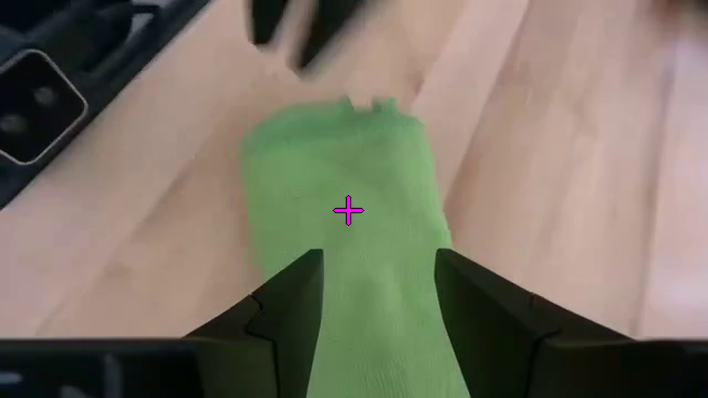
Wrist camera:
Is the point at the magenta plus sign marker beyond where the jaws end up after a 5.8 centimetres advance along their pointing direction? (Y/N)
Y.

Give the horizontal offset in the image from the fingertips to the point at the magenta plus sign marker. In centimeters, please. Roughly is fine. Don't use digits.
Left by one centimetre.

